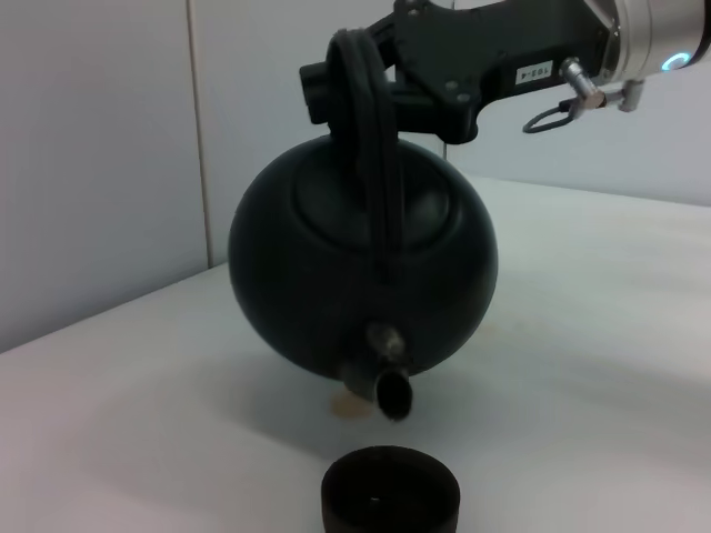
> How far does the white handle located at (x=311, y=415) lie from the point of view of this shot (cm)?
I can't answer that: there isn't a white handle in the photo.
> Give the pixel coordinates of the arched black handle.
(x=371, y=122)
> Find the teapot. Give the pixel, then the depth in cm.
(x=362, y=260), 26.1 cm
